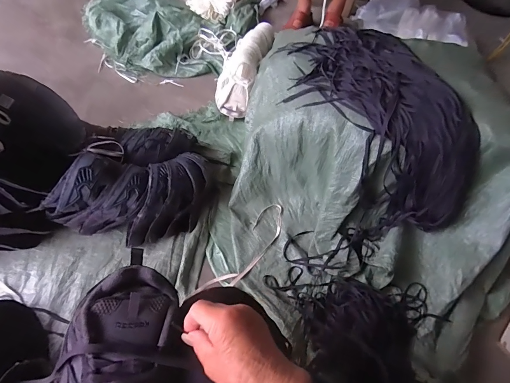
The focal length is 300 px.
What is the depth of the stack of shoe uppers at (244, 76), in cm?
107.3
